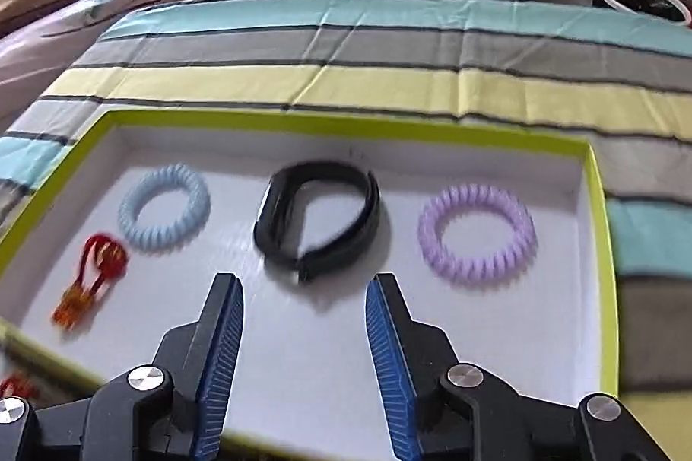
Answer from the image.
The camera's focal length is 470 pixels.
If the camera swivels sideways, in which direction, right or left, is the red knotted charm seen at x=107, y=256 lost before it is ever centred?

Right.

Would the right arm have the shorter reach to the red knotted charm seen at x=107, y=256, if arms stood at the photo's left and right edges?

No.

